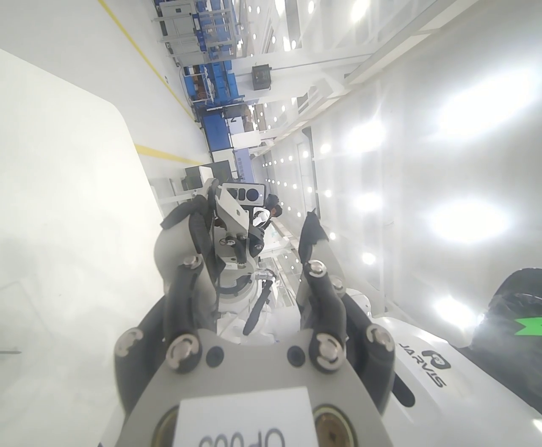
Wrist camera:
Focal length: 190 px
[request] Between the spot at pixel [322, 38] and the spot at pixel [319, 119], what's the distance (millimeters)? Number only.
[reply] 1743
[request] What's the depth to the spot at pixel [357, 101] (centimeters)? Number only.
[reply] 423.8
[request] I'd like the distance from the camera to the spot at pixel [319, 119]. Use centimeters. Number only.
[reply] 559.9
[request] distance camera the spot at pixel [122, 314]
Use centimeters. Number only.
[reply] 35.0
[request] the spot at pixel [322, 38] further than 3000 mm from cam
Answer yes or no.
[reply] Yes.
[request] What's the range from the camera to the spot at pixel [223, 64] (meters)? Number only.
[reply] 4.945
